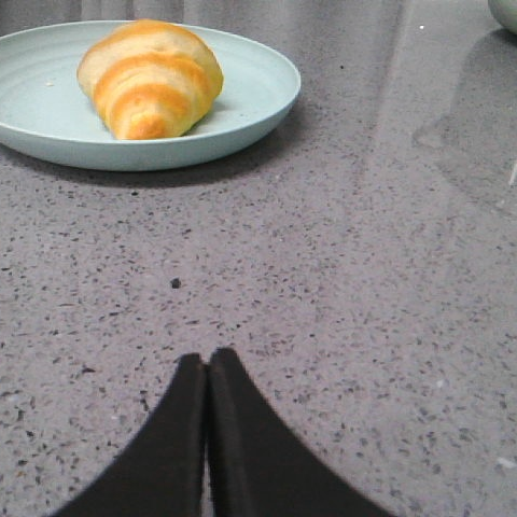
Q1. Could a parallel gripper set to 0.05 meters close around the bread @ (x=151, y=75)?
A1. no

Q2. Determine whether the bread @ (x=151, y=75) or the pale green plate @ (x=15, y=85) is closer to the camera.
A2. the bread

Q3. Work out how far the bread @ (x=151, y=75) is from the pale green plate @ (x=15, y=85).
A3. 0.107 meters

